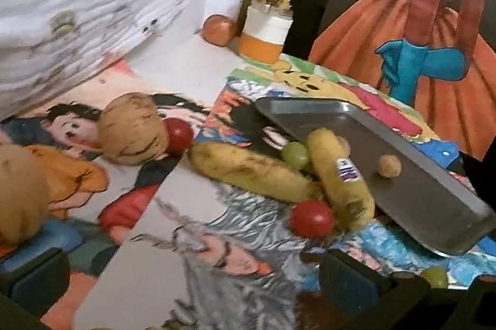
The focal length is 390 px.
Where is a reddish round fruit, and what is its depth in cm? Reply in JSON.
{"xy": [312, 221], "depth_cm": 26.4}
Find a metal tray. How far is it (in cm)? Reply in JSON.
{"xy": [429, 204], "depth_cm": 37.4}
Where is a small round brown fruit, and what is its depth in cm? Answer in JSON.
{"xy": [4, 183], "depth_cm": 17.6}
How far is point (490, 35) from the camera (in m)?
0.766
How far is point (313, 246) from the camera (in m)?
0.262
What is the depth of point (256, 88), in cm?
54.8
